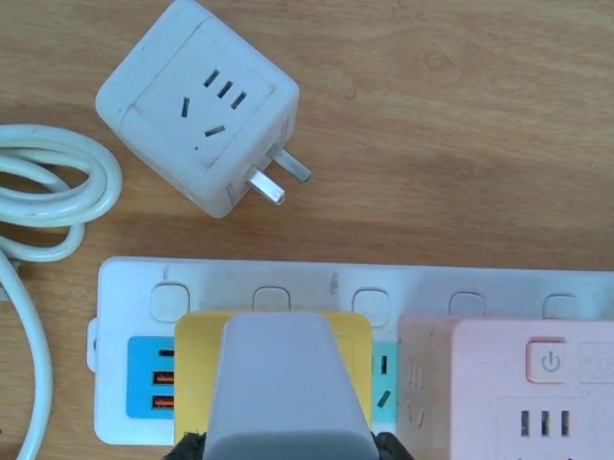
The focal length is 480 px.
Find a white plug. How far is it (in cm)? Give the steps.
Location: (199, 104)
Endpoints: (132, 49), (268, 162)
Size in pixels = √((268 − 132)² + (162 − 49)²) = 177 px
Actual size ≈ 6.6 cm
Depth = focal length × actual size ÷ size in pixels = 480 × 6.6 ÷ 177 = 17.9 cm
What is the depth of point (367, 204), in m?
0.233
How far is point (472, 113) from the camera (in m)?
0.236
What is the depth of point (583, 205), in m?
0.238
